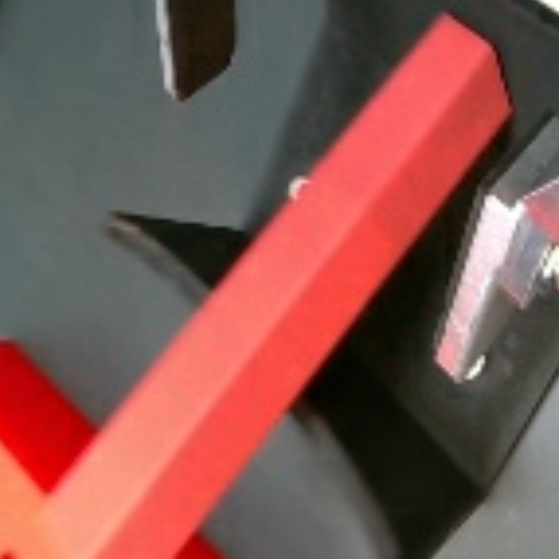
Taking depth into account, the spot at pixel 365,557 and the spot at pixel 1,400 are 185 millimetres apart.
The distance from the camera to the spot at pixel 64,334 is 323 millimetres.
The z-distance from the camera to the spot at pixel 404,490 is 169 millimetres.
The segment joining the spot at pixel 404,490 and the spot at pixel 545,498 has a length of 56 millimetres.
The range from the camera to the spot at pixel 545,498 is 192 millimetres.
